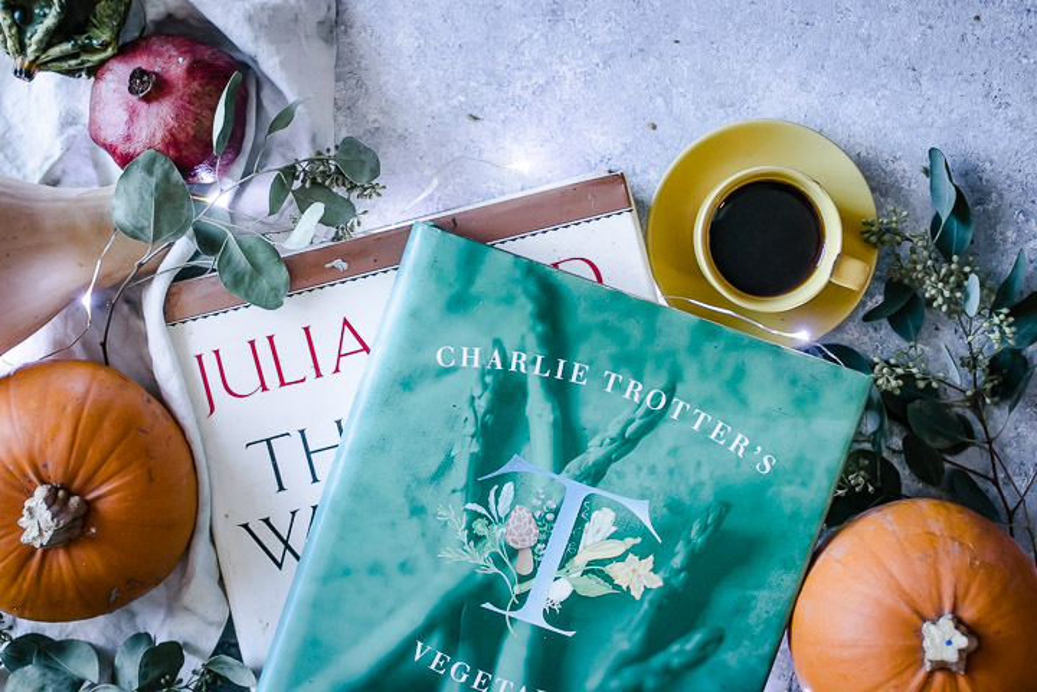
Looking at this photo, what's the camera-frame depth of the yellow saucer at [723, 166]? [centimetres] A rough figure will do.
56cm from the camera.
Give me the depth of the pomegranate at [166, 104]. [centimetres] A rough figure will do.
The camera is 54cm from the pomegranate at [166, 104].
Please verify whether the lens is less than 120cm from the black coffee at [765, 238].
Yes.
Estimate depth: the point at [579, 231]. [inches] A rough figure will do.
Estimated at 22in.
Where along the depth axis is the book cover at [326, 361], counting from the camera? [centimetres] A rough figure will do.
The depth is 56cm.
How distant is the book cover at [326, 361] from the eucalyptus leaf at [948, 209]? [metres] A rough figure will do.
roughly 0.32m
